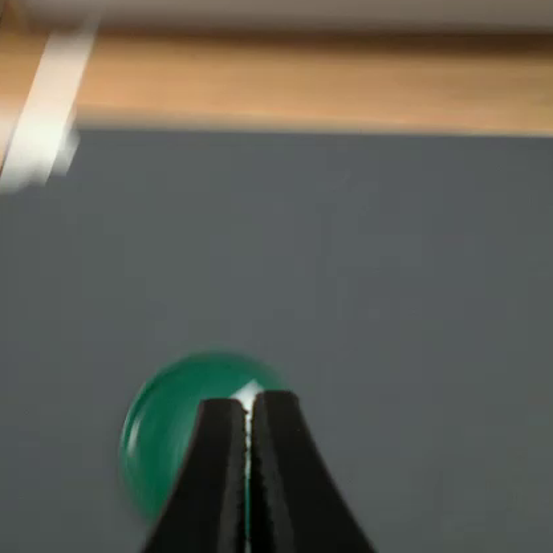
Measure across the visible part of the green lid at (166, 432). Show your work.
True size ≈ 8.2 cm
Opposite edges: (125, 476), (241, 357)
Size in the image = √((241 − 125)² + (476 − 357)²) = 166 px
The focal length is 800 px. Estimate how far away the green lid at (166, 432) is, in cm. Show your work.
Depth = focal length × true size / size in the image = 800 × 8.2 / 166 = 39.5 cm
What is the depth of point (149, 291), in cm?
44.3
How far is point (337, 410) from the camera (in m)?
0.40
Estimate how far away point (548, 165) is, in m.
0.45
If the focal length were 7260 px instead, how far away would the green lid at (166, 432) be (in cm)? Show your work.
Depth = focal length × true size / size in the image = 7260 × 8.2 / 166 = 358.6 cm
